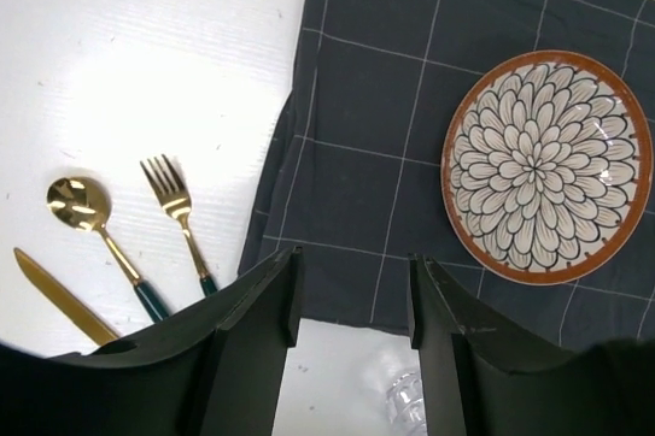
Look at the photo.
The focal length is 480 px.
Input: Does aligning the hand with the gold spoon involve moving right?
a: No
b: Yes
Output: a: No
Input: Distance between end-effector fingertips and the gold fork?
a: 22.8 inches
b: 11.5 inches
Output: b: 11.5 inches
Input: does the gripper's pointing line pass within 2 inches of the grid cloth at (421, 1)
a: Yes
b: No
Output: b: No
Input: Report the distance the gold knife lies ahead of the fingertips along the gripper's heading.
a: 13.0 inches
b: 5.9 inches
c: 4.0 inches
d: 8.8 inches
Output: c: 4.0 inches
